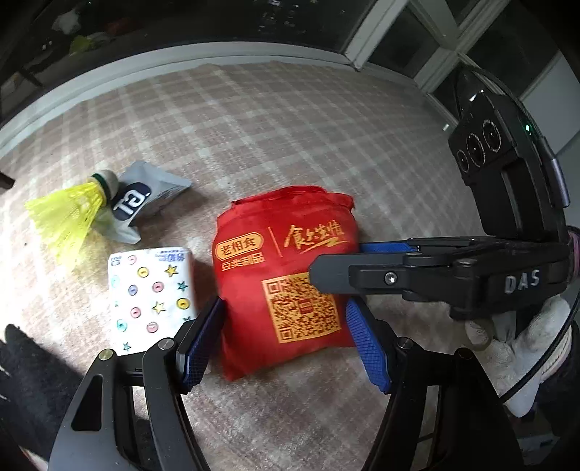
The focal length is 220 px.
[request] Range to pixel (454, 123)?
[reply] 79.2 cm
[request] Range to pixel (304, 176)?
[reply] 21.9 cm
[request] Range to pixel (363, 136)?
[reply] 30.2 cm
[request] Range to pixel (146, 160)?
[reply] 16.5 cm
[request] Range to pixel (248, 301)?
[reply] 11.5 cm
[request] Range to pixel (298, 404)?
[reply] 12.9 cm
